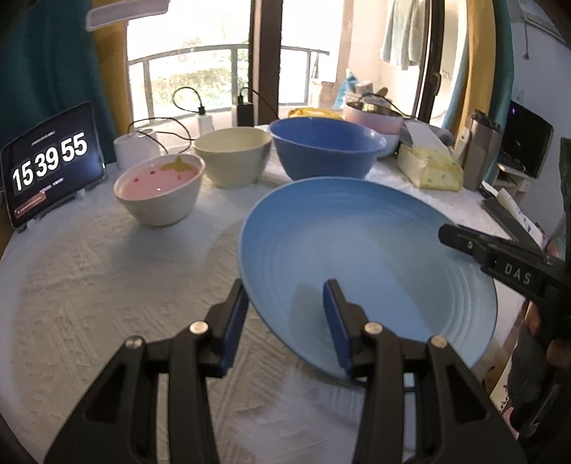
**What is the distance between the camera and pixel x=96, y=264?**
7.4 inches

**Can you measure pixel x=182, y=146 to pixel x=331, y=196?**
15.2 inches

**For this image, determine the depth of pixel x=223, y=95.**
65.7 inches

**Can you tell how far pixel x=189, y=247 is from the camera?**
8.8 inches

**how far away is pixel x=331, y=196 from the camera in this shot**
7.9 inches

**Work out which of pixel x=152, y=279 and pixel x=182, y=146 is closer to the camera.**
Pixel x=152, y=279

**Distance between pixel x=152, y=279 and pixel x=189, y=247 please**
2.1 inches

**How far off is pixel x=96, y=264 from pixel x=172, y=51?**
75.0 inches

